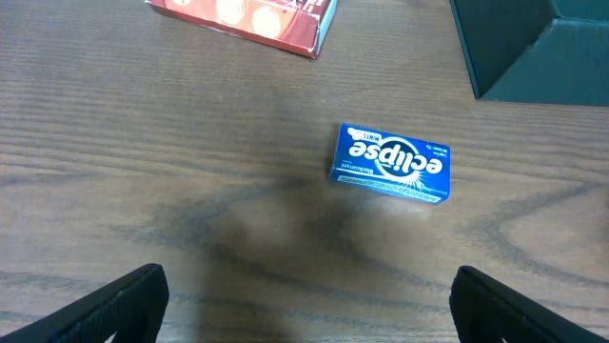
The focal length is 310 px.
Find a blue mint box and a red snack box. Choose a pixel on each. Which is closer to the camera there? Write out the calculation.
Blue mint box: pixel (390, 163), depth ~ 19.8 cm
Red snack box: pixel (286, 24), depth ~ 22.7 cm
Compare the depths: 19.8 < 22.7
Closer: blue mint box
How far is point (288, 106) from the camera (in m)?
0.24
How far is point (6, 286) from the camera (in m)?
0.17
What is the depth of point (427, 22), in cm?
28.6
